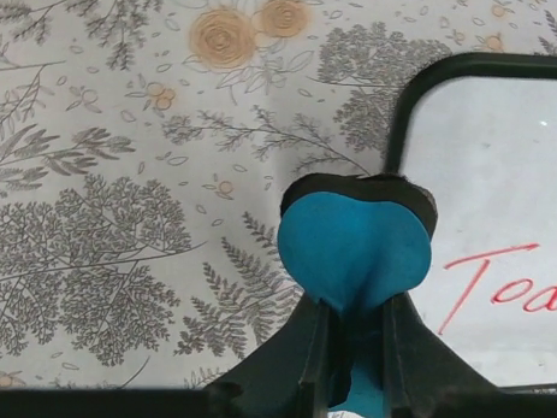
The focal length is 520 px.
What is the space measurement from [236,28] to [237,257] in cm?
14.1

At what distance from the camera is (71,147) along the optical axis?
1.051 feet

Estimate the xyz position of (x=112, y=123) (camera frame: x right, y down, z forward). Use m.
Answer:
(-0.094, -0.049, 0.322)

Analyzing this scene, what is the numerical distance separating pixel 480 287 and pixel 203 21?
0.766 ft

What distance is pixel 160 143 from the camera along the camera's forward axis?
0.321 metres

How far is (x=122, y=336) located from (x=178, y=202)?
8.1cm

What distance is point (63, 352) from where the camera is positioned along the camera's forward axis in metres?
0.304

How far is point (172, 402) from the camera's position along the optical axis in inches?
1.38

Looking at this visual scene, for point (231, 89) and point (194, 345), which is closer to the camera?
point (194, 345)

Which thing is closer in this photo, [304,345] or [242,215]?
[304,345]

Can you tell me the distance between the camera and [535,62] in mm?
132

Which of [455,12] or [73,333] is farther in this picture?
[455,12]

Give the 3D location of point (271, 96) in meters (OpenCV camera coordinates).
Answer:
(-0.003, -0.069, 0.326)

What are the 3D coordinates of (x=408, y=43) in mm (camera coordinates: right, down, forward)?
(85, -108, 332)

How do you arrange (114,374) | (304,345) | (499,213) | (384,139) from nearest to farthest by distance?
(304,345)
(499,213)
(114,374)
(384,139)

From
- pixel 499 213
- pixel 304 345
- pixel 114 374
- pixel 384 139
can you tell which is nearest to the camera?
pixel 304 345

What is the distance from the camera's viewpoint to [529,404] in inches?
1.22

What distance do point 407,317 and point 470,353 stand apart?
0.159 metres

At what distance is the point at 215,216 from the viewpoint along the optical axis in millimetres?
315

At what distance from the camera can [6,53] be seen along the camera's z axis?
327 mm

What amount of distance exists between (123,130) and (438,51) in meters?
0.203

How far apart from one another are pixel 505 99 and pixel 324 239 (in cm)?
6.8

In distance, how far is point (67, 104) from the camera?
12.74 inches
